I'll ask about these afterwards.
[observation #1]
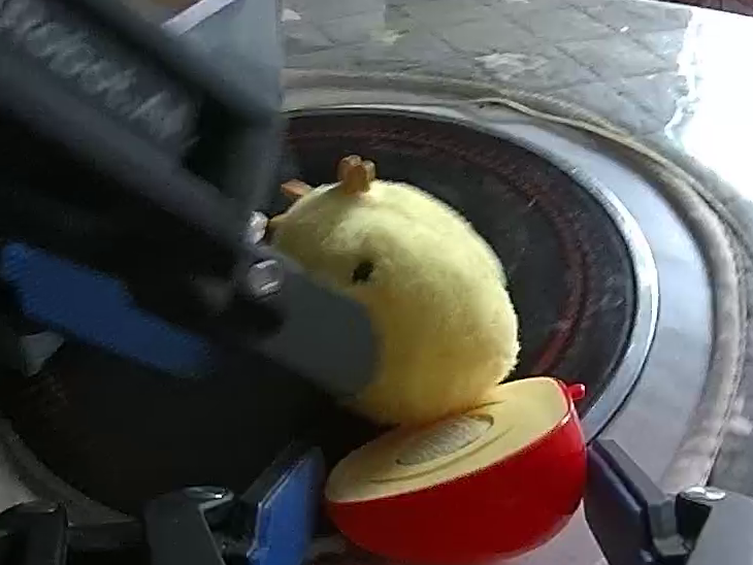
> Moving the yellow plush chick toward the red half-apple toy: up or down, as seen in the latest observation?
down
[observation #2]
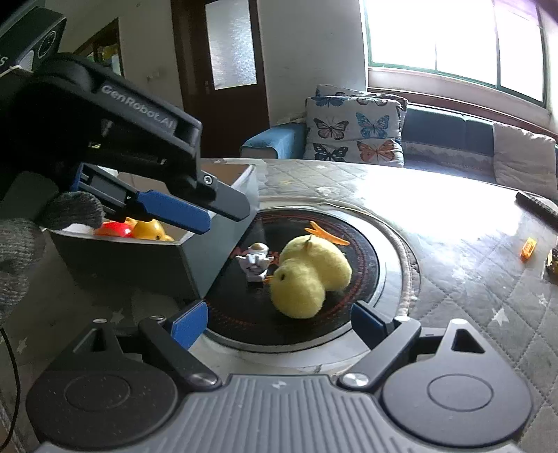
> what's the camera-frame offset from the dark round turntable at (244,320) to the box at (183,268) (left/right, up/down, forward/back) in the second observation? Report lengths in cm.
5.2 left, then 4.7 up, then 1.1 back
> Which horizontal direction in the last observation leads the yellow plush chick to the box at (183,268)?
left
